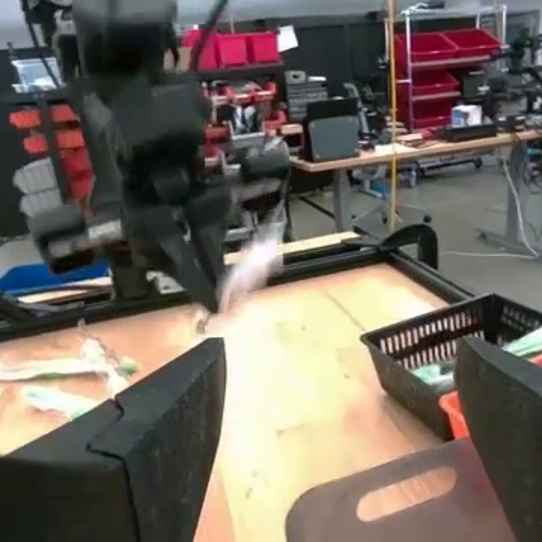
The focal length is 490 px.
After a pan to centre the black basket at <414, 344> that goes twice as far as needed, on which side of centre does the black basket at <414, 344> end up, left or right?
left
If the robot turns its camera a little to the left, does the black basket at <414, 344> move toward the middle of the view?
no
